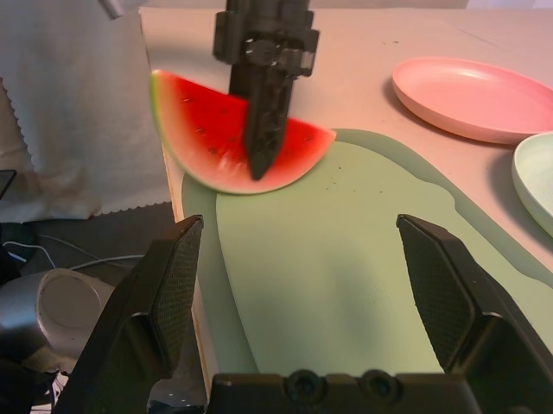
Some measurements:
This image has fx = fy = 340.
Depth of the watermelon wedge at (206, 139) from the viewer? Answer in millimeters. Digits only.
246
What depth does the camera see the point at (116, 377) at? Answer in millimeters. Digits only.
71
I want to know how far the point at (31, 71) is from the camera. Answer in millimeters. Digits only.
909
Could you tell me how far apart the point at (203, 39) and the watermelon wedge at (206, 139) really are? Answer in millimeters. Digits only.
333
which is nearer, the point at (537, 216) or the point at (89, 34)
point at (537, 216)
